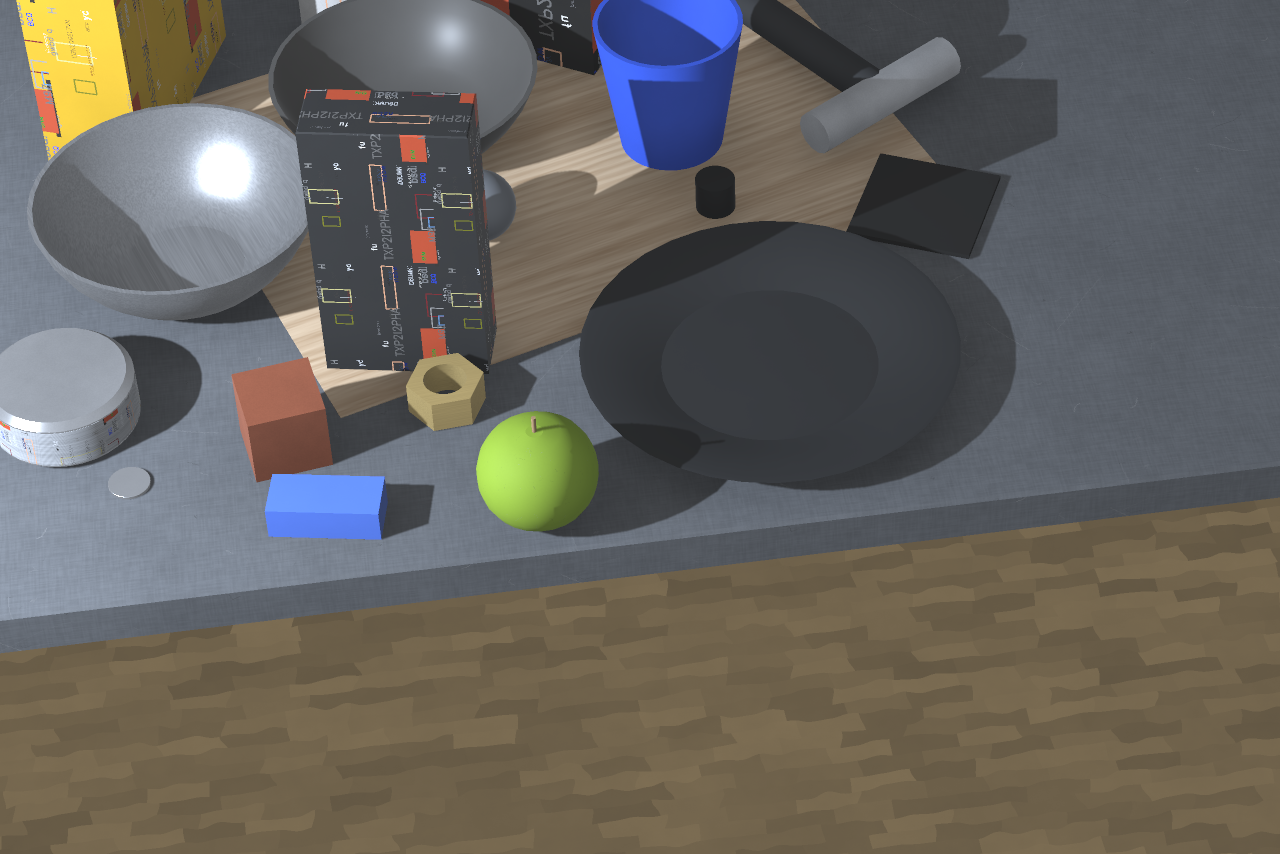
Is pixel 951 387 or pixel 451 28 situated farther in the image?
pixel 451 28

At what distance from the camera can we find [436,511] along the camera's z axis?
6.237ft

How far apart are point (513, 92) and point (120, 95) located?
0.239 m

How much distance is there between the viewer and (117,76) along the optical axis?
2050 mm

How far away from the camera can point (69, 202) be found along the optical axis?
2045 millimetres

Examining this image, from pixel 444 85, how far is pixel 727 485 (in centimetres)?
38.8

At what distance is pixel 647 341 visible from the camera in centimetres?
198.0

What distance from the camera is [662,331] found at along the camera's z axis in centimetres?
198.8

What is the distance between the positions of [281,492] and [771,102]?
0.445 metres

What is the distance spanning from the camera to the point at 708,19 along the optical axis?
2.094 metres

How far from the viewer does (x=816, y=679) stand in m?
2.809

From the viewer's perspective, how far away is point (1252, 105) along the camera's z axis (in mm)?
2125

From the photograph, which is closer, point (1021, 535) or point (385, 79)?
point (385, 79)

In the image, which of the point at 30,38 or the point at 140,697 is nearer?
the point at 30,38

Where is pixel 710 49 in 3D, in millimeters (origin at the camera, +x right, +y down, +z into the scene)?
(43, -230, 2105)

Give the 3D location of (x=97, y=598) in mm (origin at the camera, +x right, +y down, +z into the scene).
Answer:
(-293, 93, 1863)

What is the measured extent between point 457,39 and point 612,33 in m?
0.118

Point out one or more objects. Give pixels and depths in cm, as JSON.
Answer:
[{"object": "cup", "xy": [669, 75], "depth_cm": 203.1}, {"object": "cap", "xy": [715, 192], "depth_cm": 205.1}]
